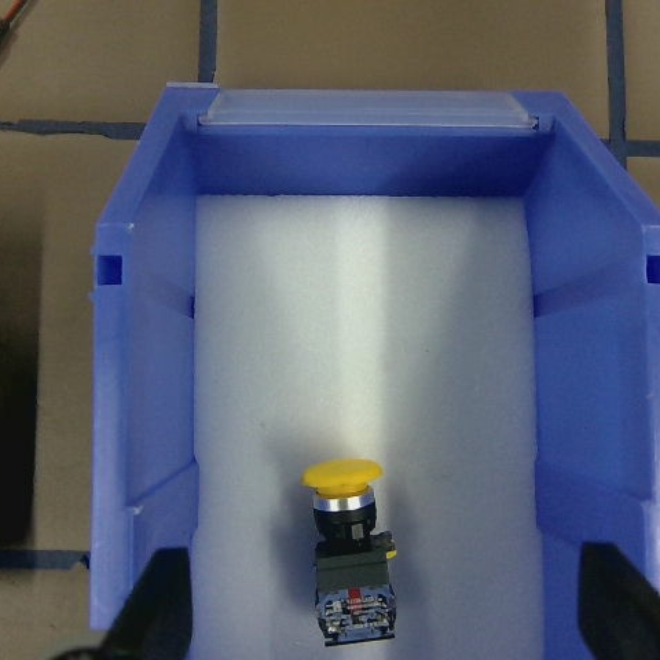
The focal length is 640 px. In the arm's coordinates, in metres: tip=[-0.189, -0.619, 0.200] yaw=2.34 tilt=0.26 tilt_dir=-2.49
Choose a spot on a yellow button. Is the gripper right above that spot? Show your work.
Yellow button: at (345, 477)
Where the gripper would land: (354, 500)
Error right in the picture ≈ -0.003 m
Error up in the picture ≈ 0.010 m
Picture right, in the arm's axes = (cos(yaw), sin(yaw)) = (cos(2.34), sin(2.34)) = (-0.696, 0.718)
Picture up, in the arm's axes = (-sin(yaw), cos(yaw)) = (-0.718, -0.696)
Move = error right × picture right + error up × picture up = -0.003 × (-0.696, 0.718) + 0.010 × (-0.718, -0.696) = (-0.005, -0.009) m
New position = tip + move = (-0.189, -0.619) + (-0.005, -0.009) = (-0.194, -0.628) m
Distance to move = √((-0.005)² + (-0.009)²) = 0.010 m
Lined up (within 0.02 m)? 0.010 < 0.02, so yes
